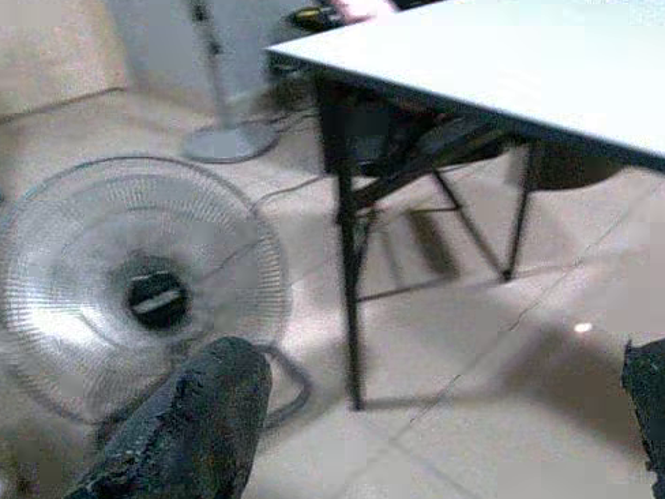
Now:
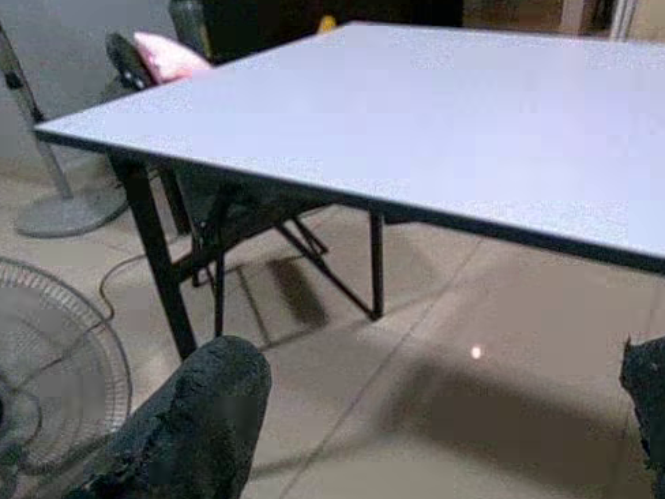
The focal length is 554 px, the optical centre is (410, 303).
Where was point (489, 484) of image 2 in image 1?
[609, 458]
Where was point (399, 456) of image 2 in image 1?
[520, 414]
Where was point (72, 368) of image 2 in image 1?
[244, 277]
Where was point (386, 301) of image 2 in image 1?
[520, 265]
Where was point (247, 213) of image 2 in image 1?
[420, 154]
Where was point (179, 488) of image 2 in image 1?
on the gripper
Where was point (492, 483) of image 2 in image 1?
[612, 457]
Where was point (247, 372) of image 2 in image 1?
on the gripper
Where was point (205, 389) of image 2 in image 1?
on the gripper
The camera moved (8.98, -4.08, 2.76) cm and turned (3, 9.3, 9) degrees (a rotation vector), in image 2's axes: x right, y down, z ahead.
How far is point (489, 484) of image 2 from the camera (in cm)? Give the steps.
Match in image 1: (609, 458)
Lens distortion: small
Without the rotation = (609, 458) rotated by (-3, -9.3, -9) degrees = (538, 456)
Shift in x = 538 − 489 = 49 px
Pixels from centre = 538 − 410 = 128 px
Depth = (focal length × move right − pixels from centre × move ahead) ÷ shift = (554 × 8.98 − 128 × 2.76) ÷ 49 = (4974.92 − 353.28) ÷ 49 = 4621.64 ÷ 49 = 94.3 cm
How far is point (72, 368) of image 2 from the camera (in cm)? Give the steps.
Match in image 1: (244, 277)
Lens distortion: small
Without the rotation = (244, 277) rotated by (-3, -9.3, -9) degrees = (140, 341)
Shift in x = 140 − 72 = 68 px
Pixels from centre = 140 − 410 = -270 px
Depth = (focal length × move right − pixels from centre × move ahead) ÷ shift = (554 × 8.98 − (-270) × 2.76) ÷ 68 = (4974.92 − (-745.2)) ÷ 68 = 5720.12 ÷ 68 = 84.1 cm
